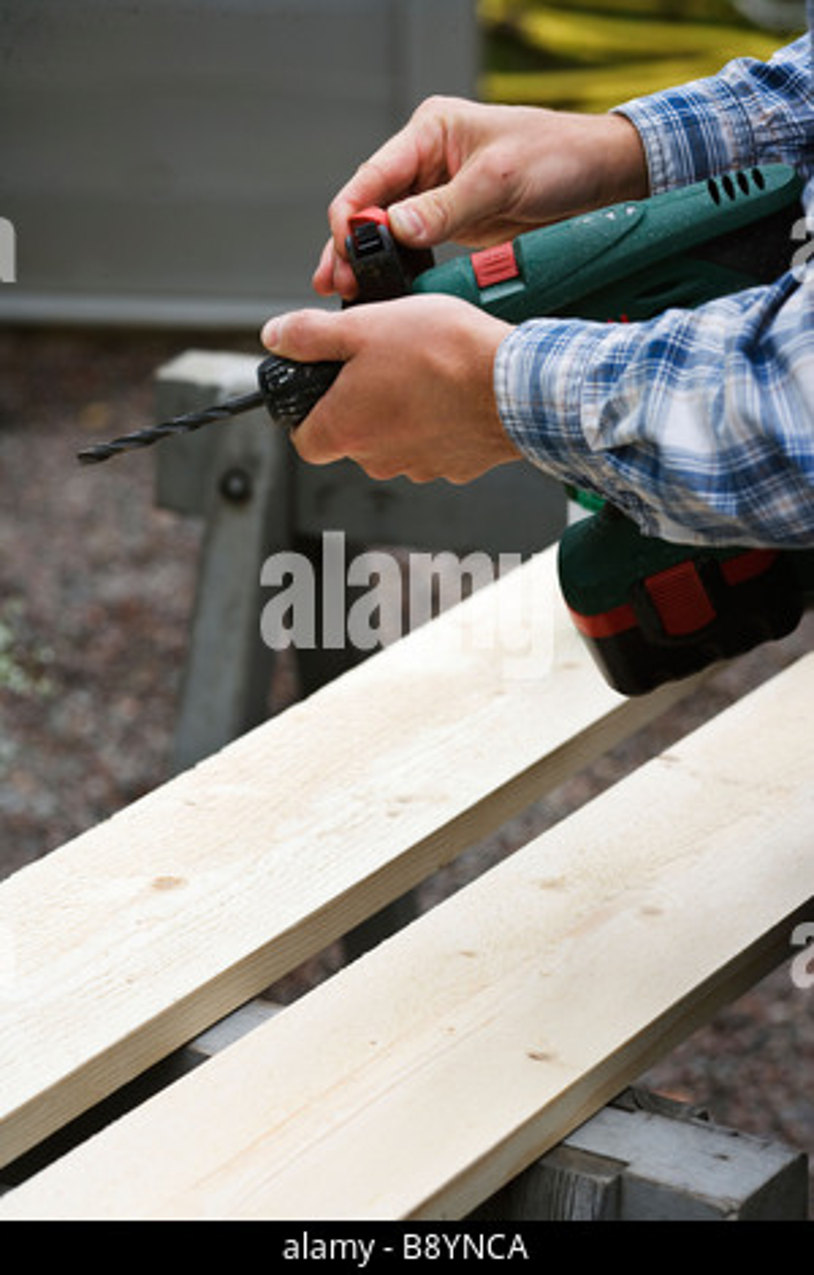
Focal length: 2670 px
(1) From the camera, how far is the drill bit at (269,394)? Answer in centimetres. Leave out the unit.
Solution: 91.7
